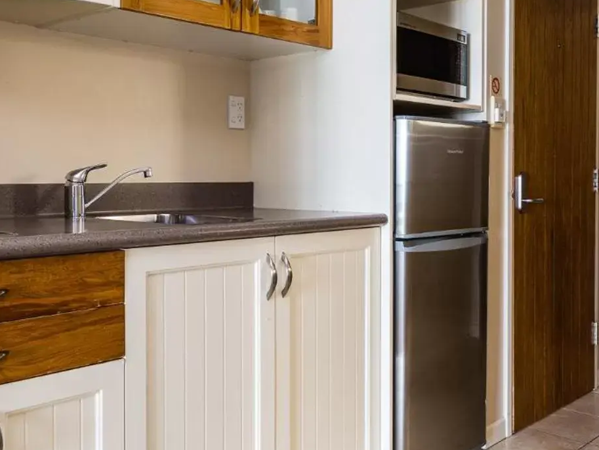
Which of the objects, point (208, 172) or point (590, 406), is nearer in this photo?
point (208, 172)

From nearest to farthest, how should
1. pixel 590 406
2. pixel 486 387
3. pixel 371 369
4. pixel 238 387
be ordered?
pixel 238 387, pixel 371 369, pixel 486 387, pixel 590 406

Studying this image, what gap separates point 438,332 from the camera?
8.14 ft

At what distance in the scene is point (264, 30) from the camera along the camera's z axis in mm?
2205

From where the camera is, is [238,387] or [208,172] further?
[208,172]

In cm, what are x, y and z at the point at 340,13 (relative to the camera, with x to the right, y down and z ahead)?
(14, -70, 240)

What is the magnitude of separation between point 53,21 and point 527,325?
2.12 m

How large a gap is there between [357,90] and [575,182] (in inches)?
58.5

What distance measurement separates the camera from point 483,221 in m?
2.65

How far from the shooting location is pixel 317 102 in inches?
97.4

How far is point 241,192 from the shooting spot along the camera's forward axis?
2.65 metres

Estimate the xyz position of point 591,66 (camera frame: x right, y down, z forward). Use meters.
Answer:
(1.41, -0.77, 3.48)

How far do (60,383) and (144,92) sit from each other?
3.69 feet

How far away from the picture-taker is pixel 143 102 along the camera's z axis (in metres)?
2.35

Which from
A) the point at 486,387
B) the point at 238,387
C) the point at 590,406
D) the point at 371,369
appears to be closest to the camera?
the point at 238,387

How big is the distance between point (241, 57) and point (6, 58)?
0.84 m

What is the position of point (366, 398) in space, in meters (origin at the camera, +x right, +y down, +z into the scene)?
(0.21, 0.54, 2.32)

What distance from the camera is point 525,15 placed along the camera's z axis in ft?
9.63

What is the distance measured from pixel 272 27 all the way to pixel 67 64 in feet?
2.02

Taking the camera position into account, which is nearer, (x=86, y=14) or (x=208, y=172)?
(x=86, y=14)

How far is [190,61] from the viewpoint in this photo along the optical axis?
8.15ft

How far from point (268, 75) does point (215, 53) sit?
0.70 ft

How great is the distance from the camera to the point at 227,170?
2.62m
